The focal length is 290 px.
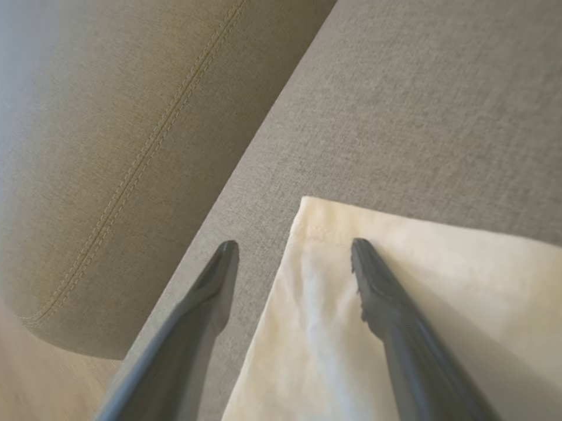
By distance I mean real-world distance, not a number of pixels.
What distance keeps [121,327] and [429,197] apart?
0.300 metres

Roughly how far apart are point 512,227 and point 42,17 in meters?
0.605

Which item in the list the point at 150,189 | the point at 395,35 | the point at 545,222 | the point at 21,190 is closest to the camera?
the point at 545,222

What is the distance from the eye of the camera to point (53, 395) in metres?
0.755

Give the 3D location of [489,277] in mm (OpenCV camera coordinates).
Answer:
(63, 20, 82)

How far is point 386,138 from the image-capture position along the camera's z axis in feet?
0.378

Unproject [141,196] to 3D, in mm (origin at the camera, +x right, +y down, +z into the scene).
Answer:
(-121, -12, 255)

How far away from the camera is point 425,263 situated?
3.68 inches

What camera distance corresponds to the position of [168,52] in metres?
0.258

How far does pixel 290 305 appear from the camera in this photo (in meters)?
0.117

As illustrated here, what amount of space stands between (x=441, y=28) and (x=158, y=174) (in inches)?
8.93

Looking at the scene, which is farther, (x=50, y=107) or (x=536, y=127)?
(x=50, y=107)

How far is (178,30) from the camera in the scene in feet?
0.852

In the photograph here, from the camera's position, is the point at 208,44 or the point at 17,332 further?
the point at 17,332

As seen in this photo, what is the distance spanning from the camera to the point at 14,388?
84.8cm

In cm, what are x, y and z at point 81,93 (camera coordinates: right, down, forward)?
(-19.3, -11.4, 28.4)

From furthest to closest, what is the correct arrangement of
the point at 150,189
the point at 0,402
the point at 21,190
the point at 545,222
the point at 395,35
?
1. the point at 0,402
2. the point at 21,190
3. the point at 150,189
4. the point at 395,35
5. the point at 545,222

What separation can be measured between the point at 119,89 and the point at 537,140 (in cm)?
30.1

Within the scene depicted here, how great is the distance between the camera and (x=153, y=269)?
271 millimetres

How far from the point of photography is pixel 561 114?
3.30 inches

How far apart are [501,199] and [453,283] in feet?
0.100

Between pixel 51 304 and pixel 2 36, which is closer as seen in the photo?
pixel 51 304

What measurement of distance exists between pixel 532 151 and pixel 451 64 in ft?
0.152
